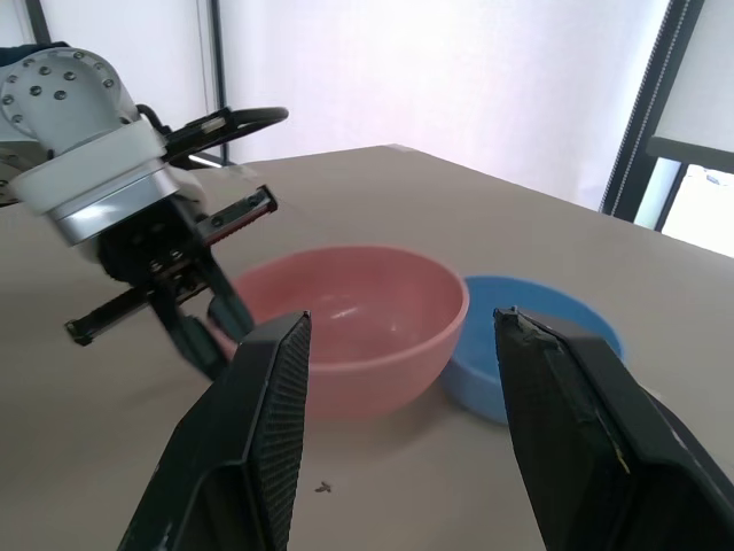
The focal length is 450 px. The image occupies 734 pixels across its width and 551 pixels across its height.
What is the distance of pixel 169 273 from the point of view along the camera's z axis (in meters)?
0.224

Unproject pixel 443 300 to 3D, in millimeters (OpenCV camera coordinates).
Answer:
(55, 17, 297)

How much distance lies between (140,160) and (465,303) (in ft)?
0.584

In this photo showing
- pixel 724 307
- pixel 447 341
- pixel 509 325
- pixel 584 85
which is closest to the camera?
pixel 509 325

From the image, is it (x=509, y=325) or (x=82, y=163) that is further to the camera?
(x=82, y=163)

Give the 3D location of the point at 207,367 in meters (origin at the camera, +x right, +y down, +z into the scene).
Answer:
(-0.078, 0.048, 0.229)

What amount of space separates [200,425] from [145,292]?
18.4 cm

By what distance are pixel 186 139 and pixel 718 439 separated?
368 mm

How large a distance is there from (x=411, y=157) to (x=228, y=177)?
349 mm

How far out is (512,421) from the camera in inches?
3.45

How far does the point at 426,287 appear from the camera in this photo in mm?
311

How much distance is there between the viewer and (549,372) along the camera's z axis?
71 millimetres

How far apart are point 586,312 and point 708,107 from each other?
68.1cm

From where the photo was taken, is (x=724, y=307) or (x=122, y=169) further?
(x=724, y=307)

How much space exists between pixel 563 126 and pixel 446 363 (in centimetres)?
77.3

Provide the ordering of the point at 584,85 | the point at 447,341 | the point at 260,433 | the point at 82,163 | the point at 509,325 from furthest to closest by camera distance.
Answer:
the point at 584,85
the point at 447,341
the point at 82,163
the point at 509,325
the point at 260,433

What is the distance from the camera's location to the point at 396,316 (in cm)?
32.7

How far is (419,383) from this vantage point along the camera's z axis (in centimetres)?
23.6

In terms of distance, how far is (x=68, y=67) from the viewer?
203mm

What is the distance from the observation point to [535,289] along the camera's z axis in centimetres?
34.0

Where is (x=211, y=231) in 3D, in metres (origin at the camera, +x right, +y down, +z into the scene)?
(-0.075, -0.022, 0.229)

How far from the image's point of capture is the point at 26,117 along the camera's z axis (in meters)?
0.194

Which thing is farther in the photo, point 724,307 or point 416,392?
point 724,307
